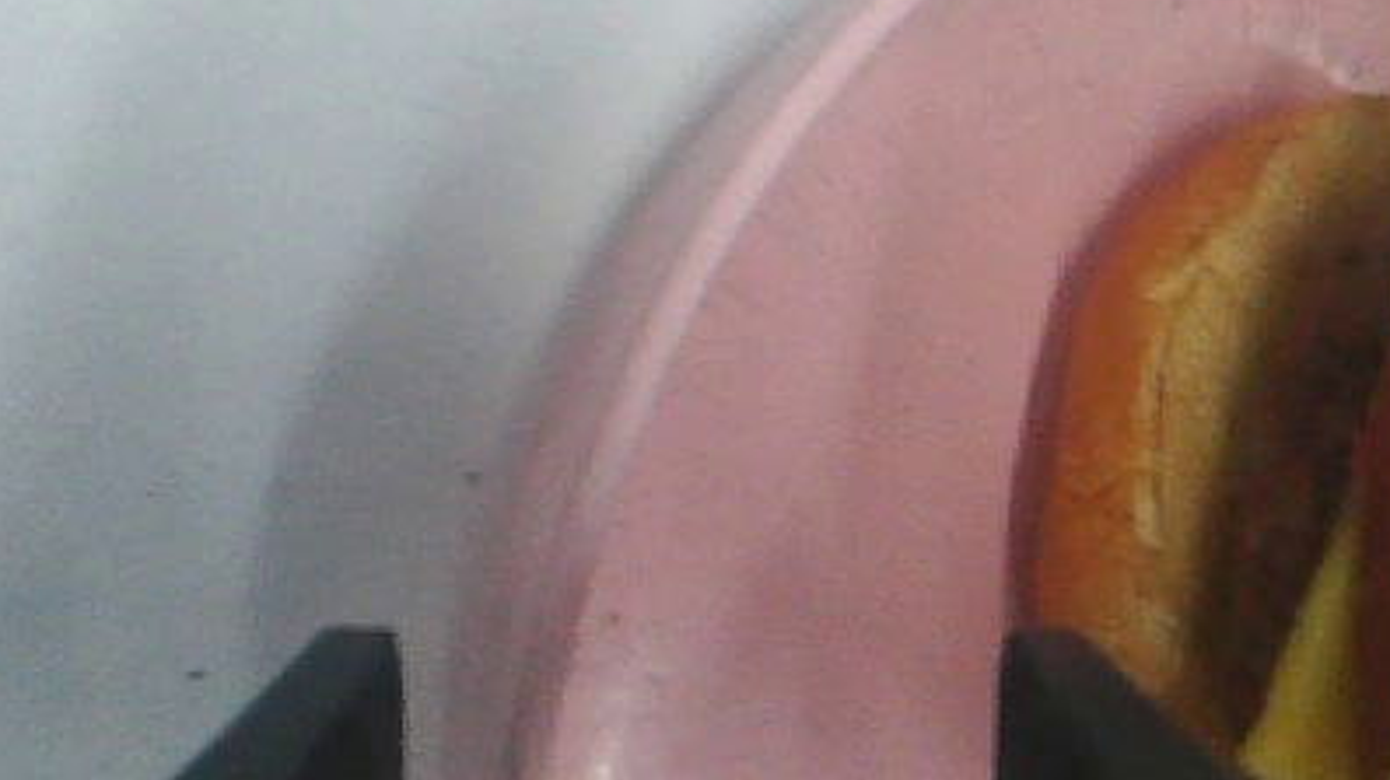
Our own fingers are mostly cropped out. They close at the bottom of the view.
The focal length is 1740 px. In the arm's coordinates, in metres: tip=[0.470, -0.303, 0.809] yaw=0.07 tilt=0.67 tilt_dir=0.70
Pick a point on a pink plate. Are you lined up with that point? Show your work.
Pink plate: at (751, 582)
Spot straight below the gripper: (400, 637)
Gap right in the image ≈ 0.036 m
Gap up in the image ≈ 0.003 m
Image right, in the arm's axes = (cos(yaw), sin(yaw)) = (cos(0.07), sin(0.07)) = (0.998, 0.070)
Image up, in the arm's axes = (-sin(yaw), cos(yaw)) = (-0.070, 0.998)
Move = gap right · image right + gap up · image up = 0.036 · (0.998, 0.070) + 0.003 · (-0.070, 0.998) = (0.036, 0.006) m
New position = tip + move = (0.470, -0.303) + (0.036, 0.006) = (0.506, -0.297) m
Distance to move = √(0.036² + 0.006²) = 0.036 m
Lined up (within 0.02 m)? 0.036 ≥ 0.02, so no
